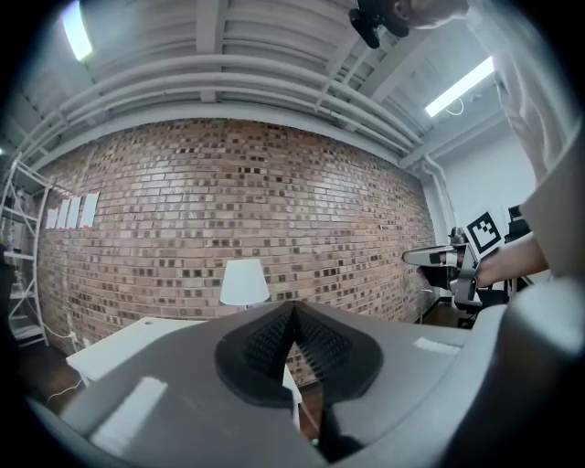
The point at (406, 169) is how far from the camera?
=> 190.6 cm
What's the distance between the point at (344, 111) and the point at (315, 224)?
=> 148.1 cm
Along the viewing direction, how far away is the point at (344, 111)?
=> 126.6 cm
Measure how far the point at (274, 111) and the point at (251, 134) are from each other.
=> 47.9 cm
